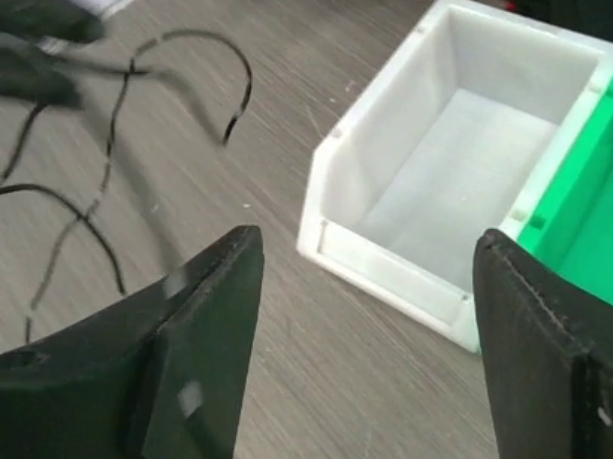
### How long is the white bin in reality in mm?
184 mm

